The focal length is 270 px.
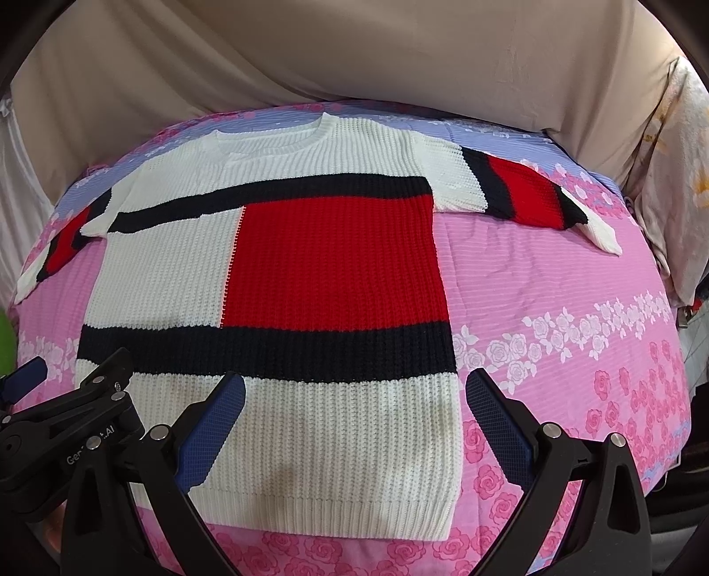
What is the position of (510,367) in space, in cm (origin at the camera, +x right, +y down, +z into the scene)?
(15.2, 6.8, 23.4)

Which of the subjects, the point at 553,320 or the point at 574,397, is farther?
the point at 553,320

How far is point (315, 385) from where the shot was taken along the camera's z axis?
0.690ft

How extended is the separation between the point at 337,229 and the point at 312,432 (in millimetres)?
204

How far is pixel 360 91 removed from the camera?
0.442 m

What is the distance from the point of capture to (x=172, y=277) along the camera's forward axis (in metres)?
0.256

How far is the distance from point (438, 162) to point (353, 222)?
178mm

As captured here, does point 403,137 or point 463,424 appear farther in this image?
point 403,137

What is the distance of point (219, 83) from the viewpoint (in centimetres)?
40.0

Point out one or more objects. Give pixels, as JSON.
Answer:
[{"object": "pale floral fabric", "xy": [669, 177]}]

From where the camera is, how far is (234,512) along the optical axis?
0.500 ft

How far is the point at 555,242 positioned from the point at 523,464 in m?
0.375

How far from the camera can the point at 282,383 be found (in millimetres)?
211

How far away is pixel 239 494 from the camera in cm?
16.1

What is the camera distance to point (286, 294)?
0.819 feet

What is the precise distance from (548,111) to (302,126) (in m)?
0.514

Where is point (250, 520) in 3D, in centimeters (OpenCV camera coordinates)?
(-8.4, 17.6, 15.1)

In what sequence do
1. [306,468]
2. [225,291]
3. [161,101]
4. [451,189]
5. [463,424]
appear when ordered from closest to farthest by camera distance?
1. [306,468]
2. [463,424]
3. [225,291]
4. [451,189]
5. [161,101]
